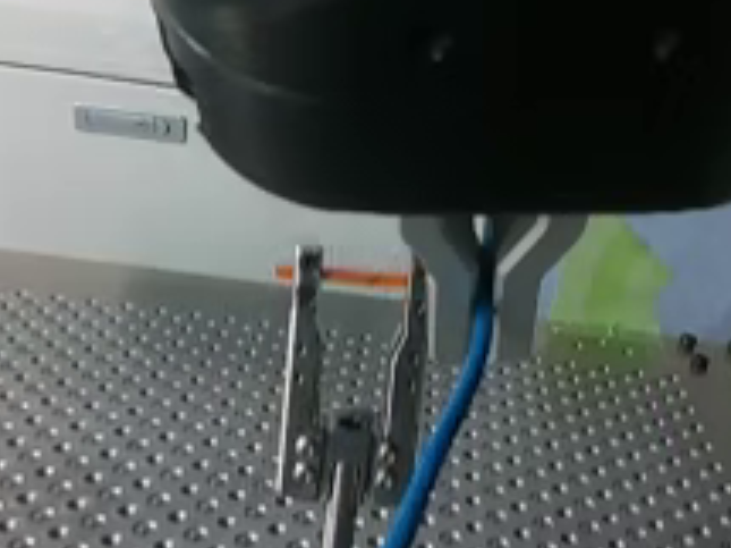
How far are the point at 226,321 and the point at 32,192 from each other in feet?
2.019

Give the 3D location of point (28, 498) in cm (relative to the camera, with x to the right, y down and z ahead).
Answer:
(-13.4, 9.0, 41.6)

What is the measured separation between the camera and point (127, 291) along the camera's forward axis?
0.626 m

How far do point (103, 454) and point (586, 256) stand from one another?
13.29 inches

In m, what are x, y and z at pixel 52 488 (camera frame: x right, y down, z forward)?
(-0.128, 0.088, 0.425)

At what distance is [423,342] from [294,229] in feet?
2.912

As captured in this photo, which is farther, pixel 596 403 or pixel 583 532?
pixel 596 403

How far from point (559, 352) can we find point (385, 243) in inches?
20.82

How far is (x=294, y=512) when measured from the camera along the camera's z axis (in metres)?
0.423

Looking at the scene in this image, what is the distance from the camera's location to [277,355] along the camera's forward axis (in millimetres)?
563

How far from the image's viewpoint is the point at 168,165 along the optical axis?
110.9cm

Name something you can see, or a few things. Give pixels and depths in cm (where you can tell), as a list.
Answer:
- clip post (345,461): 24.3 cm
- blue cable (426,454)

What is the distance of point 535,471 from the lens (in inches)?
18.74

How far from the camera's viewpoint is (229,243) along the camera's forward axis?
1.129m

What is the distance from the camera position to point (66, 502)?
0.414 m

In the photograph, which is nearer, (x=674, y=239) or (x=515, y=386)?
(x=515, y=386)

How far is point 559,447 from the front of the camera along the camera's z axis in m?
0.500

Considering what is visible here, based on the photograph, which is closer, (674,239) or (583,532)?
(583,532)
